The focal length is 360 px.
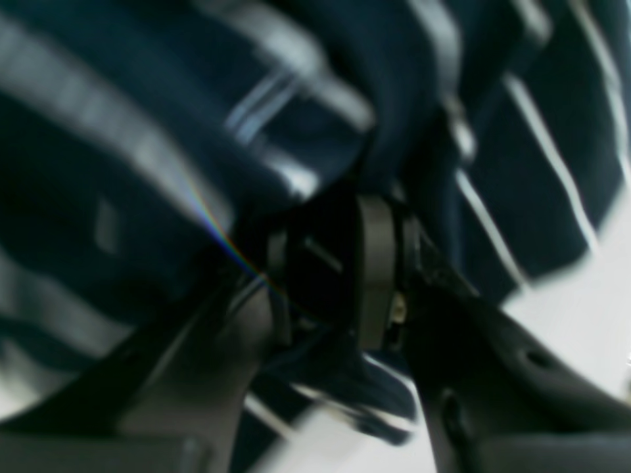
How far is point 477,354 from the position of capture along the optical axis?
2.54 inches

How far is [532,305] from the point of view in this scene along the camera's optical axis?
168mm

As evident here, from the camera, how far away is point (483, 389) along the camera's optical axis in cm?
6.2

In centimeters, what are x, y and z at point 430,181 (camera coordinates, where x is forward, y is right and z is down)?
(13.1, 4.3, -2.0)

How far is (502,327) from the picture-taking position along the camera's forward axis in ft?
0.214

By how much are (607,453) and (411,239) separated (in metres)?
0.057

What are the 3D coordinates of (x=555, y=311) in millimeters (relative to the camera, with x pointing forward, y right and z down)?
(172, 121, 38)

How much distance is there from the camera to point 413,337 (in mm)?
92

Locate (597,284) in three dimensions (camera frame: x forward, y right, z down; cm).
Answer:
(17.9, 15.0, 2.5)

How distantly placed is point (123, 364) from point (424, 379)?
0.065 metres

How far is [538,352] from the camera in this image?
0.059 m

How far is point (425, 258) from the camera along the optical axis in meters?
0.088

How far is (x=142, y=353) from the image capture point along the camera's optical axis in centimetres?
6.2

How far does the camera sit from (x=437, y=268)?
8.5cm

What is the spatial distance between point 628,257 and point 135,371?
0.239 meters

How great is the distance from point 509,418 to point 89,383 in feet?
0.215
